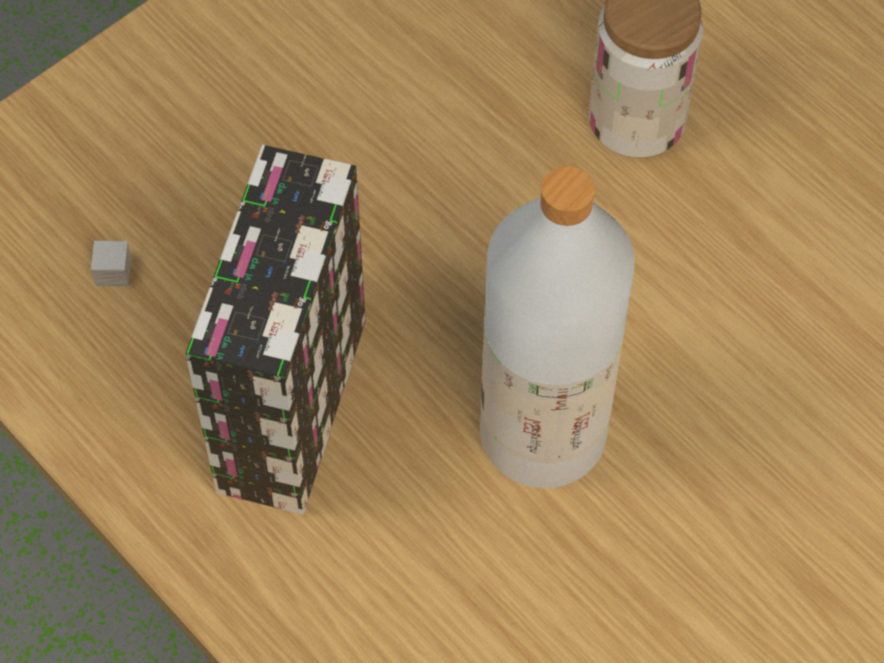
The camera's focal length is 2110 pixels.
i need the depth for the bottle @ (553, 332)
Report lengths in meters. -> Its depth is about 1.25 m.
i need the depth for the box @ (280, 328)
Report lengths in meters. -> Its depth is about 1.27 m.
i need the depth for the block @ (111, 263)
Report lengths in meters. -> Its depth is about 1.50 m.
i need the depth for the jar @ (644, 73)
Report lengths in meters. -> Its depth is about 1.47 m.
i need the depth for the point at (35, 316)
Report lengths in meters. -> Its depth is about 1.50 m.
